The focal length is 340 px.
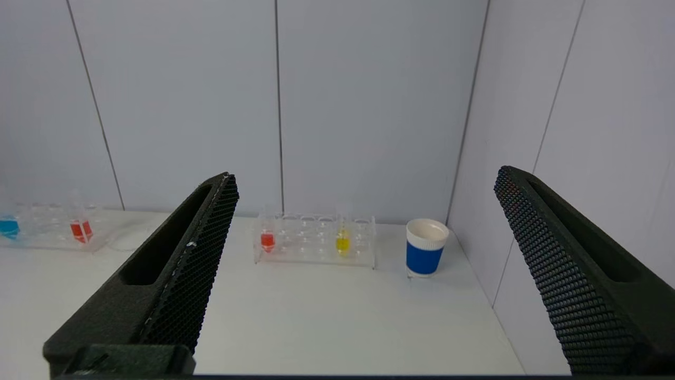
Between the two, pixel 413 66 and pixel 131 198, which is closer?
pixel 413 66

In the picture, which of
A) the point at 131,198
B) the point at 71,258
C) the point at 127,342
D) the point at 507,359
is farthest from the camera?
the point at 131,198

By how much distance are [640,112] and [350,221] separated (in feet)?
1.928

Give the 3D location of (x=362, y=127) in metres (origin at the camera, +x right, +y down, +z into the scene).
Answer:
(0.047, -0.144, 0.740)

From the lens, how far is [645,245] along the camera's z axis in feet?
1.006

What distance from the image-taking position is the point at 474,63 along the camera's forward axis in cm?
68.2

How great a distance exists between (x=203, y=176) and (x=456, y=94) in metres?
0.588

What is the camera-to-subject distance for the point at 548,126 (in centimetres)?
45.2

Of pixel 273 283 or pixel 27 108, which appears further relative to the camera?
pixel 27 108

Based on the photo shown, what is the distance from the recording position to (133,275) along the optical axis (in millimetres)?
80

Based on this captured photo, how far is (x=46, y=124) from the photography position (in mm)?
757

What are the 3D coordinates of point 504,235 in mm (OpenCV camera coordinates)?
(264, 66, 548)

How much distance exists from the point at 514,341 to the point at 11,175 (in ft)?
3.687

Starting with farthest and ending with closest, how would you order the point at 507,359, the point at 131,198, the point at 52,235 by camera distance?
the point at 131,198 > the point at 52,235 > the point at 507,359

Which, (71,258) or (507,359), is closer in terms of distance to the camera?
(507,359)

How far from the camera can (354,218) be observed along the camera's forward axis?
2.746 feet

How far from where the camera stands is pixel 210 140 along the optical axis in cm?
76.0

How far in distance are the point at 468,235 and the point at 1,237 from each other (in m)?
0.960

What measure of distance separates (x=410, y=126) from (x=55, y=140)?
798mm

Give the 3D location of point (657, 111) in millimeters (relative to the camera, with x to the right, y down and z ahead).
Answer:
(279, -73, 299)

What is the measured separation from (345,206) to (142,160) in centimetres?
48.1

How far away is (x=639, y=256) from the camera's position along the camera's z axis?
312 millimetres

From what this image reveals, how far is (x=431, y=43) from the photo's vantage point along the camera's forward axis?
0.664m
